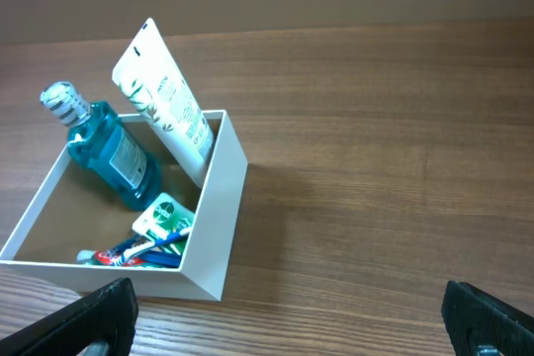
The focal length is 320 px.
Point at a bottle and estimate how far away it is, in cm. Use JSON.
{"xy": [104, 148], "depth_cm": 33.8}
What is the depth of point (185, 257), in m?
0.266
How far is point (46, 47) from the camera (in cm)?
70.2
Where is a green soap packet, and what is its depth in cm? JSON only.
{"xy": [165, 218], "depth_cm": 37.7}
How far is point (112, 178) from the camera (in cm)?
36.3
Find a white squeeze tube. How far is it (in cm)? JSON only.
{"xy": [147, 78], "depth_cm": 26.8}
